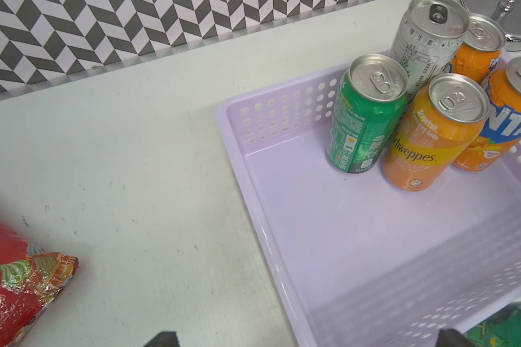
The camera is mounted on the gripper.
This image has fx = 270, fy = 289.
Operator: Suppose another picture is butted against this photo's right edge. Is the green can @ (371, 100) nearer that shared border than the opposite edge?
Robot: yes
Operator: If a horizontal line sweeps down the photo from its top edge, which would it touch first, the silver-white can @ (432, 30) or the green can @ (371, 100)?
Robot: the silver-white can
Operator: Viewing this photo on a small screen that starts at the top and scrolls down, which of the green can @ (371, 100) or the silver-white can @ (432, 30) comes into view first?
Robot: the silver-white can
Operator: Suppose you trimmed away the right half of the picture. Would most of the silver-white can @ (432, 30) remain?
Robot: no
